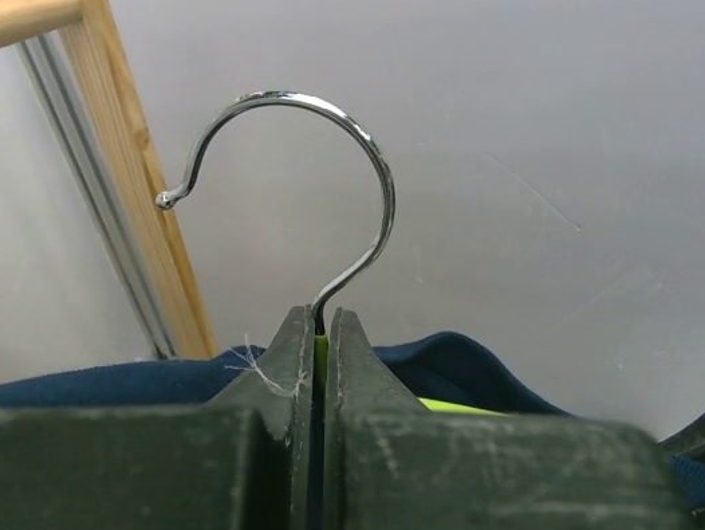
What's the z-distance of the spot at pixel <182, 228> from the camera (inches)? Digits only.

27.4

How far from the camera would you say the spot at pixel <606, 400> is (inches)? Digits only.

24.7

Would the spot at pixel <622, 187> be farther from the viewpoint than the spot at pixel <78, 130>? (Y/N)

N.

What's the z-distance of the spot at pixel <220, 40> from the camera (inches)? Digits only.

20.4

Estimate the distance from the camera to the spot at pixel <485, 293>. In inches, please. Digits only.

23.3

Tell me the distance between the spot at pixel <485, 293> and the spot at pixel <606, 400>. In inches, please. Digits only.

7.9

